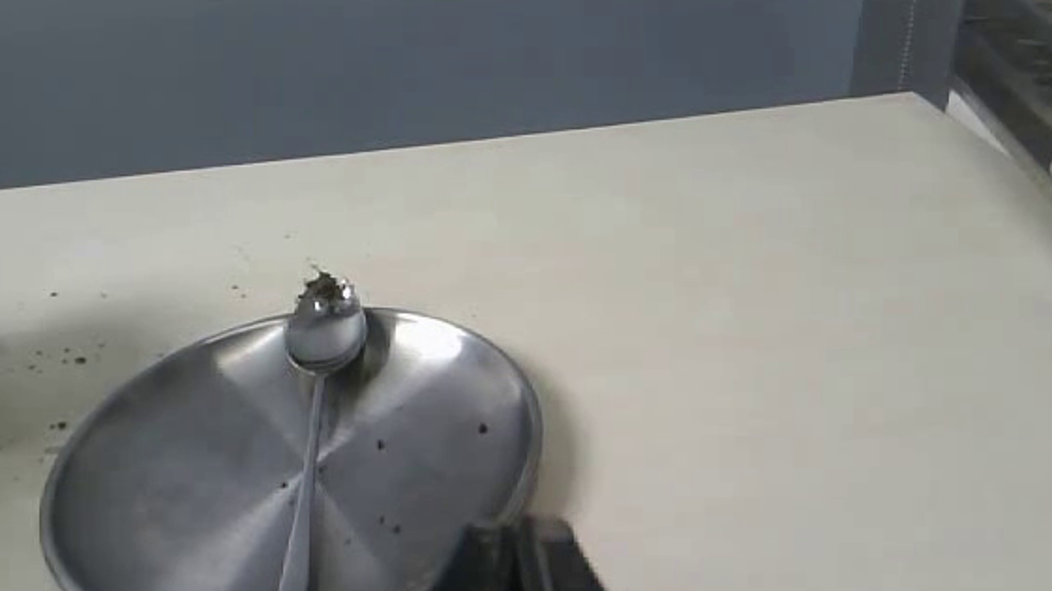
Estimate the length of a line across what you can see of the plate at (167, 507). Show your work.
Real size ≈ 20.4 cm
Edges: (43, 551), (539, 409)
Apparent size = √((539 - 43)² + (551 - 409)²) = 516 px
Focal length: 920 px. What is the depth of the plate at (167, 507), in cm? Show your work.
Depth = focal length × real size / apparent size = 920 × 20.4 / 516 = 36.4 cm
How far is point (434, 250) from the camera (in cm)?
56.6
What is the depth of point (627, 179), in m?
0.626
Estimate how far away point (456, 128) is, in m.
0.909
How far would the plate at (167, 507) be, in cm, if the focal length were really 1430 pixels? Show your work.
Depth = focal length × real size / apparent size = 1430 × 20.4 / 516 = 56.5 cm
